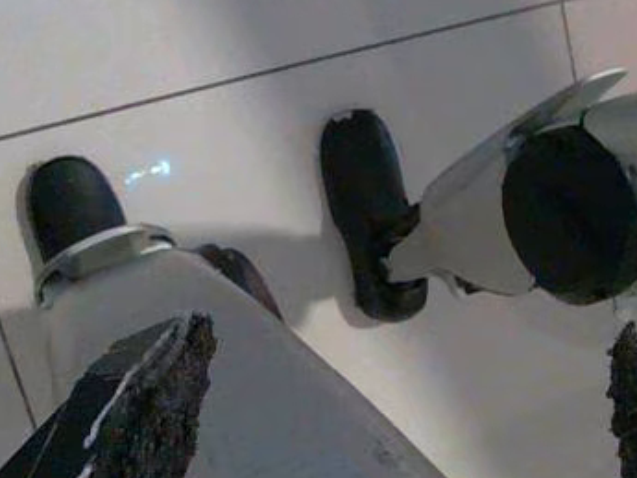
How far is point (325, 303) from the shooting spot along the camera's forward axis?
2.223ft

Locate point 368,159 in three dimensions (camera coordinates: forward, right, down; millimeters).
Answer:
(643, 42, -68)

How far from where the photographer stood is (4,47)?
557mm

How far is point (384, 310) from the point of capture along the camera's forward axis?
67.0 centimetres

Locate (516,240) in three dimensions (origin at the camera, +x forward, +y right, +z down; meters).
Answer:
(0.386, 0.100, 0.001)

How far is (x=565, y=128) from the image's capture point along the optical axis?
344 mm

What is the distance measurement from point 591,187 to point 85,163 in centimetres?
39.3

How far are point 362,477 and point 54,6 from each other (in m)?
0.538

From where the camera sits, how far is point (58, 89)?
573 millimetres

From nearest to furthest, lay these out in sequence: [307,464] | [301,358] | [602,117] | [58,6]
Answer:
[307,464] < [301,358] < [602,117] < [58,6]

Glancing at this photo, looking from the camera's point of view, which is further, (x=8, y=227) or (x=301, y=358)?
(x=8, y=227)

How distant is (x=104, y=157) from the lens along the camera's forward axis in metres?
0.594

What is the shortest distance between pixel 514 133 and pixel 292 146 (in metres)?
0.298

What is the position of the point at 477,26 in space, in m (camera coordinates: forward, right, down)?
(0.709, 0.149, -0.200)

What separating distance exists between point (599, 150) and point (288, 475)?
0.248 meters

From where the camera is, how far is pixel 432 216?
1.673ft

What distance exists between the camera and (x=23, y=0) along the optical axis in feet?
1.837

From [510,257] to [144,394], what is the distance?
339 millimetres

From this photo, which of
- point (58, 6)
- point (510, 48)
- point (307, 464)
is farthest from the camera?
point (510, 48)

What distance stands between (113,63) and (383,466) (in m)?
0.522

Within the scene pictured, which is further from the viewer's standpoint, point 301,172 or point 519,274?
point 301,172

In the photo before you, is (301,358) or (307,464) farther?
(301,358)

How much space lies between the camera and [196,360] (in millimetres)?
112
